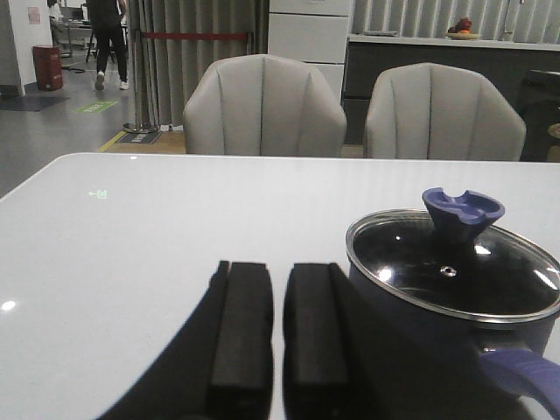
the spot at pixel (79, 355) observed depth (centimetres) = 35.3
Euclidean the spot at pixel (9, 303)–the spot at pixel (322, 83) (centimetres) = 106.7
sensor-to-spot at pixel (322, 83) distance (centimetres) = 130.7
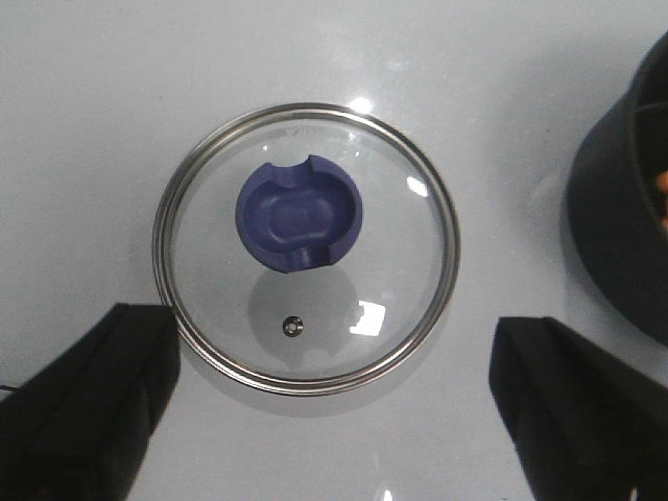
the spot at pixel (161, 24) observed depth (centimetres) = 35.2
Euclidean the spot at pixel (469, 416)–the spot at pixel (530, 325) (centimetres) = 19.4
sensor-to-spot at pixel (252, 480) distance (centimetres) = 26.6
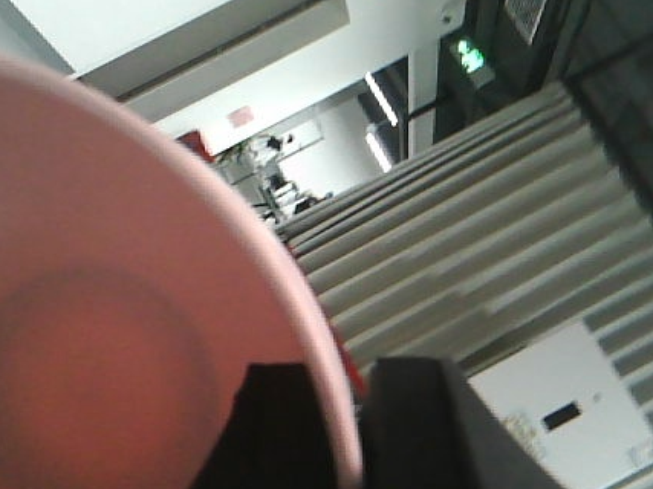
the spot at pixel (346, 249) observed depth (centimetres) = 383.2
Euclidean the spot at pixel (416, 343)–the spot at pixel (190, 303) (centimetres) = 349.2
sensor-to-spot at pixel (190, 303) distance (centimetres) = 15.8
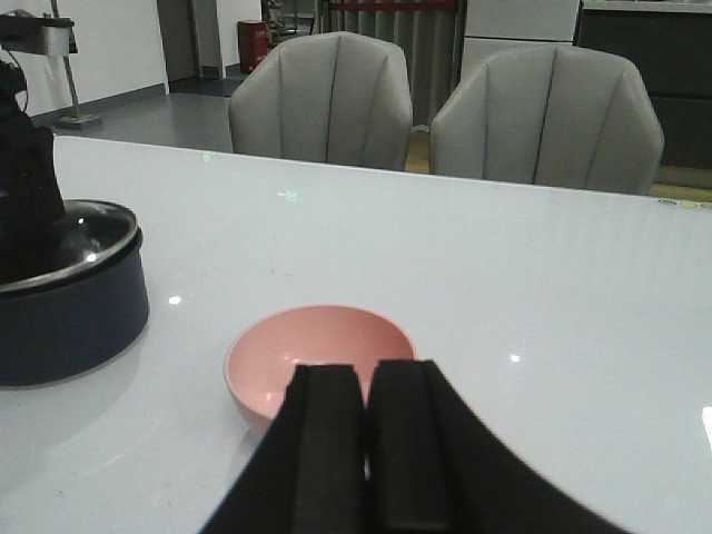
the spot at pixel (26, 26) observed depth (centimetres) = 40.5
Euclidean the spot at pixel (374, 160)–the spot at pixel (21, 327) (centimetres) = 103.2
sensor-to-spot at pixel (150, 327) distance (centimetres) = 51.3
